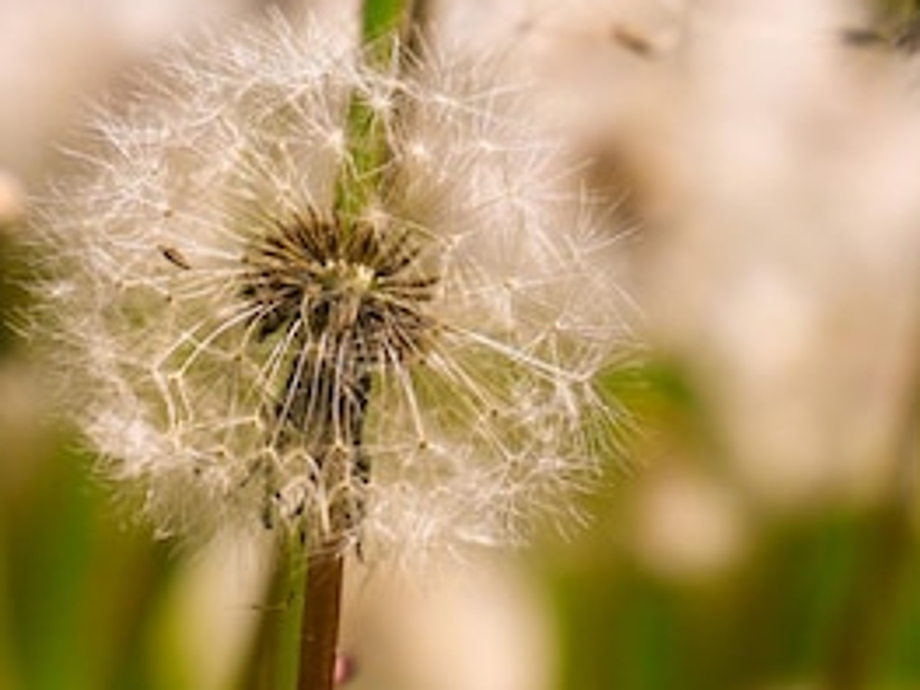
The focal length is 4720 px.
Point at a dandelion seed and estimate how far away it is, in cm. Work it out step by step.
Location: (330, 302)
Endpoints: (50, 190), (603, 408)
Span in pixels = √((603 - 50)² + (408 - 190)²) = 594 px
Actual span ≈ 4.3 cm
Distance from the camera = focal length · actual span / span in pixels = 4720 · 4.3 / 594 = 34.2 cm
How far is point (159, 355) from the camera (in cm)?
34.6
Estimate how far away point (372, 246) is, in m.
0.337
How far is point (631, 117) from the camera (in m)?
0.494
